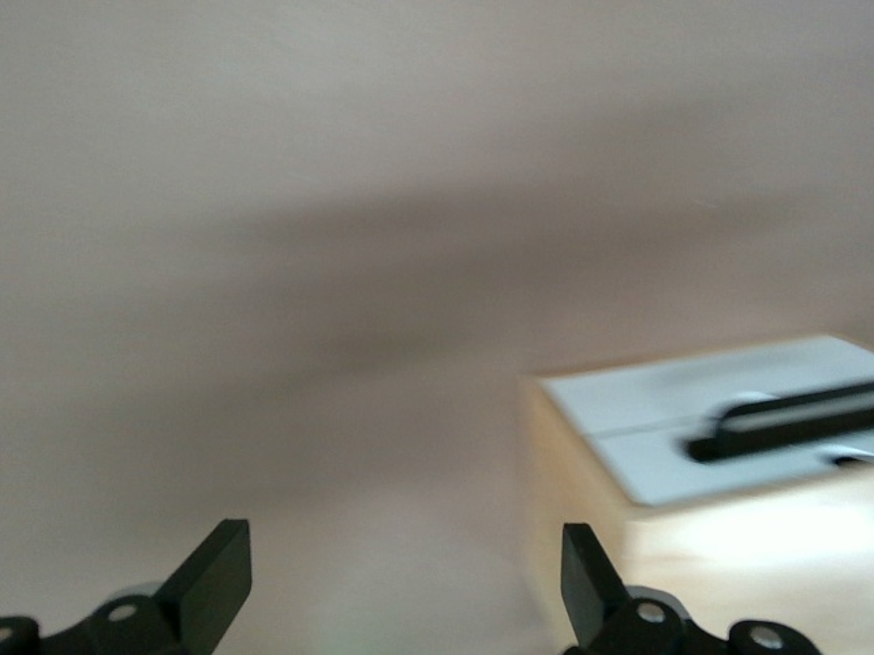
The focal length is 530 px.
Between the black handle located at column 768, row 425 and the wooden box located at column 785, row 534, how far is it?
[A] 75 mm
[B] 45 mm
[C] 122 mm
A
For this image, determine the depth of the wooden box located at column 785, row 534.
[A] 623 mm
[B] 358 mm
B
